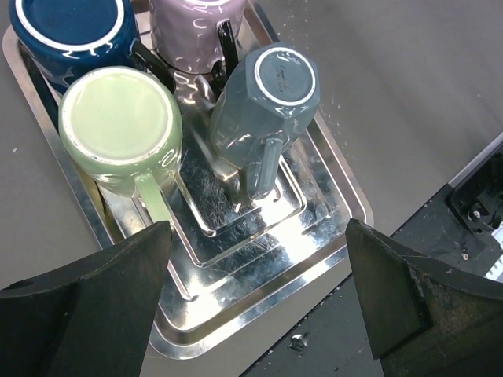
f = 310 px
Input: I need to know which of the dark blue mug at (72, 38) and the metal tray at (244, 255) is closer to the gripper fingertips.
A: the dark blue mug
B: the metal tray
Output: B
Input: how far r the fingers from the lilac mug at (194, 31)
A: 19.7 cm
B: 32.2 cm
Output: A
